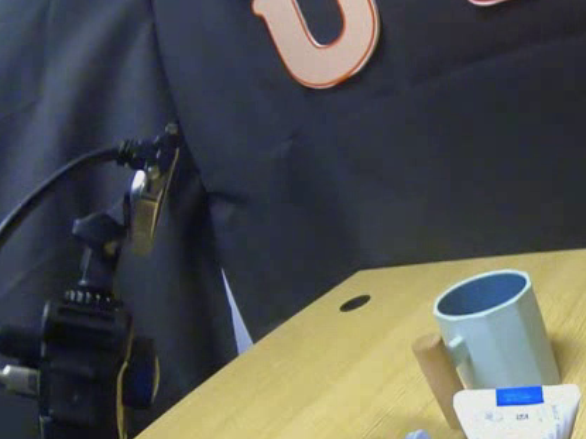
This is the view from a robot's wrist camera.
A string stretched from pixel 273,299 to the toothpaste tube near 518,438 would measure 0.96 meters.
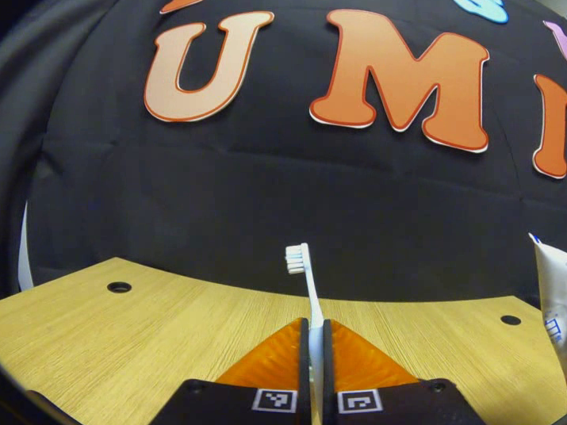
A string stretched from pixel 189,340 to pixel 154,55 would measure 0.73 meters.
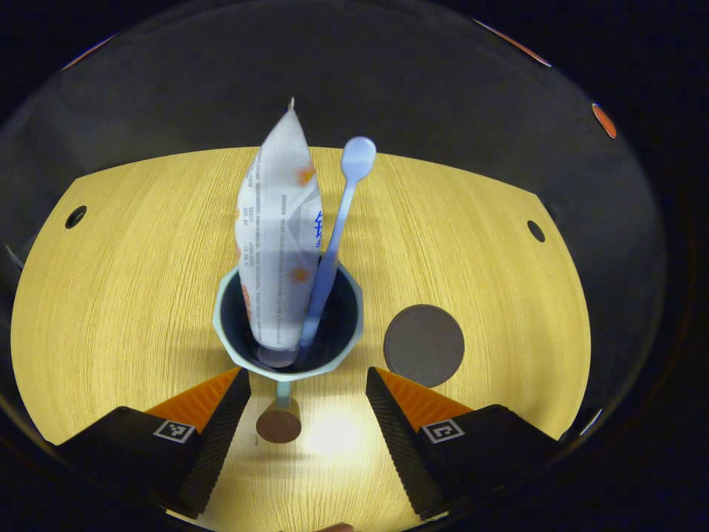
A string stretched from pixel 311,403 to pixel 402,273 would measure 0.18 meters.
